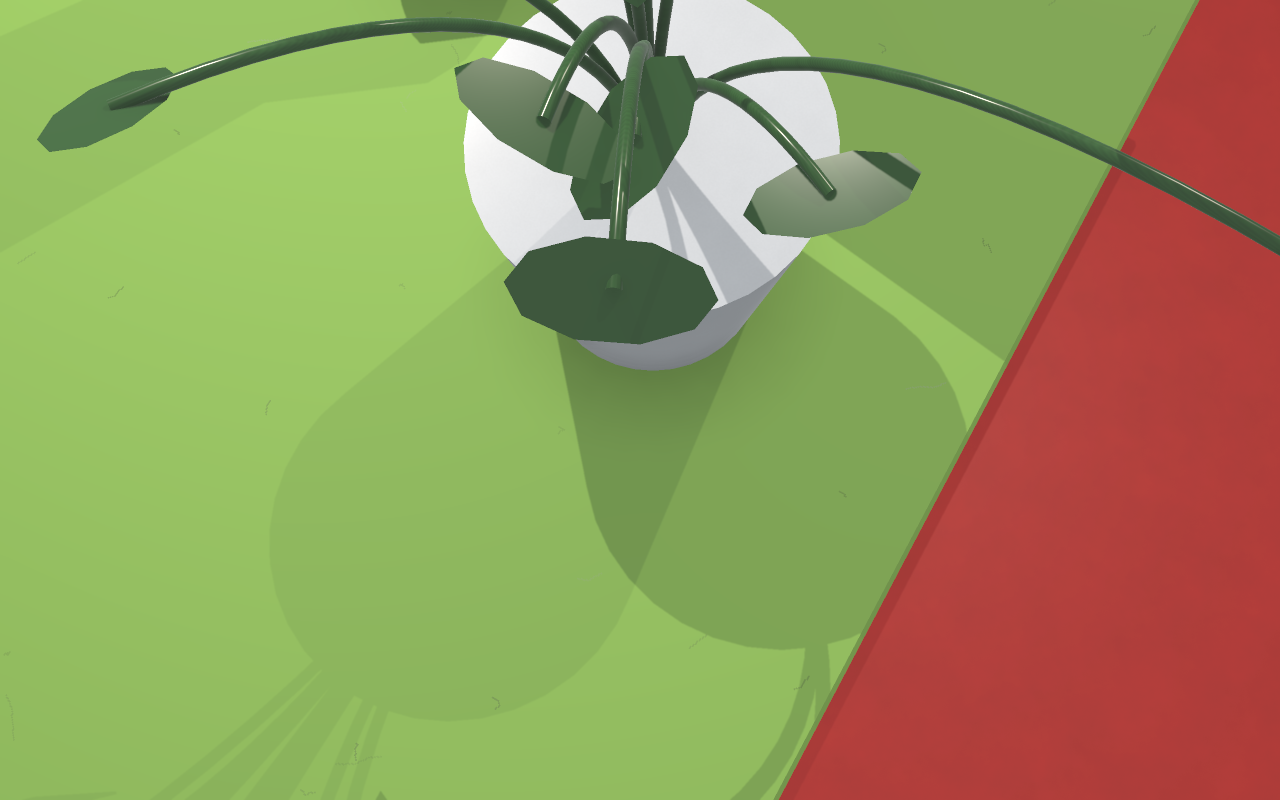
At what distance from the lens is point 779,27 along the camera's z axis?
0.534m

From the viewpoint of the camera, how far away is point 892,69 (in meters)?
0.377

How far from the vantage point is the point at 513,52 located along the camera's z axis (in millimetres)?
533

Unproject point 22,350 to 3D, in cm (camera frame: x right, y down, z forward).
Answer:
(-27.4, -2.2, 63.3)

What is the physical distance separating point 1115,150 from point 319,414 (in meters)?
0.384

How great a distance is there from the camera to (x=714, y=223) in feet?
1.679

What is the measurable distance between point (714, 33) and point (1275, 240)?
0.257 m

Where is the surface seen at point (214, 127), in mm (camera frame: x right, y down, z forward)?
(-198, -127, 663)

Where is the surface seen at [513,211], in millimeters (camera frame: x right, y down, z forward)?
(-46, -68, 514)

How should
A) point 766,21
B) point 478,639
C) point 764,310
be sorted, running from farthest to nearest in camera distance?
1. point 764,310
2. point 478,639
3. point 766,21

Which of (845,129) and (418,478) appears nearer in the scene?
(418,478)

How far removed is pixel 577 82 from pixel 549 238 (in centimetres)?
6.3

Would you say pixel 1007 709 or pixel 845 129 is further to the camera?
pixel 1007 709

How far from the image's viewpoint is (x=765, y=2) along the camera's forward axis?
678 millimetres

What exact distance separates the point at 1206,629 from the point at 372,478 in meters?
1.166

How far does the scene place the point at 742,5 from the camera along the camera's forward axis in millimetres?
537

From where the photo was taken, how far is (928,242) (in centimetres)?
64.2

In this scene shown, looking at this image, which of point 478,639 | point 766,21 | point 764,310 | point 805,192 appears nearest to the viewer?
point 805,192

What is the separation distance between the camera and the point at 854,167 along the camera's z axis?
1.266 feet

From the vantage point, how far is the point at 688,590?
59.8 cm

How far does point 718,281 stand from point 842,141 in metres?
0.182

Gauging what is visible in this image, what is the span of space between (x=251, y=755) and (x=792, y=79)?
344mm

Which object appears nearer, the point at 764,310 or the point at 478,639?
the point at 478,639
